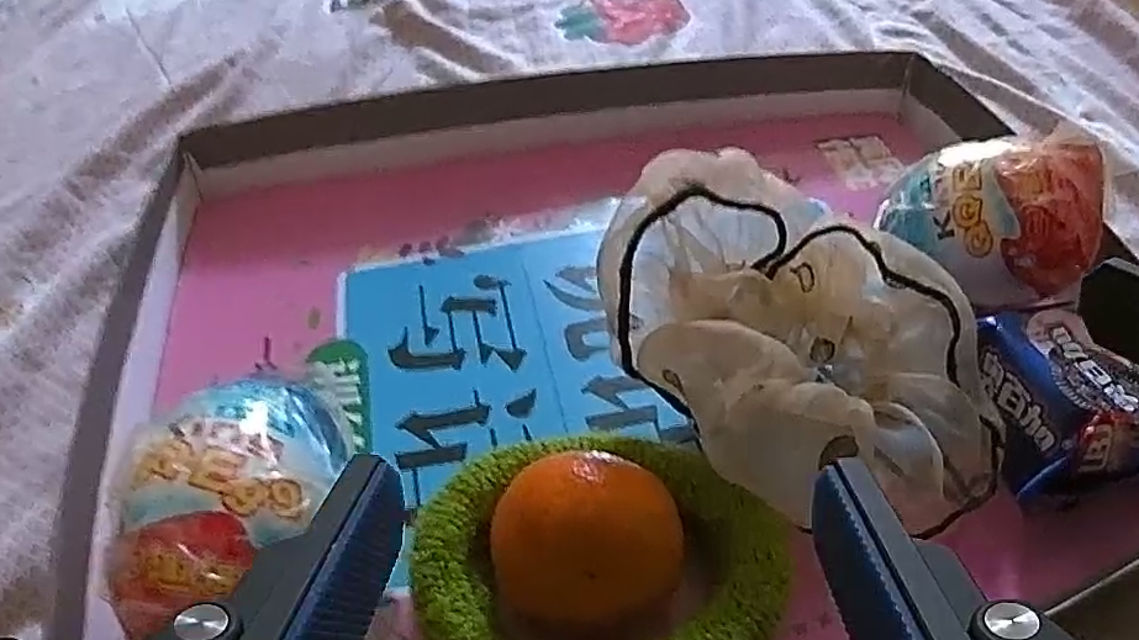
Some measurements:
Moving your eyes upward from the bottom of the picture, which do you hit first: the white drawstring pouch or the orange near (589, 541)? Format: JSON -> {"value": "the orange"}
Would a coin placed midway between the white drawstring pouch and the orange near (589, 541) be on the right of the orange near (589, 541) in the photo? Format: JSON -> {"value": "yes"}
Which of the two gets the larger horizontal pixel coordinate, the orange near (589, 541) or the white drawstring pouch? Format: JSON -> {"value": "the white drawstring pouch"}
If told to leave out the wider object, which of the orange near (589, 541) or the white drawstring pouch would you keep? Format: JSON -> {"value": "the orange"}
If the white drawstring pouch and the orange near (589, 541) were moved into a crowded drawer, which would need the smaller clear patch, the orange near (589, 541) or the white drawstring pouch? Format: JSON -> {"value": "the orange"}
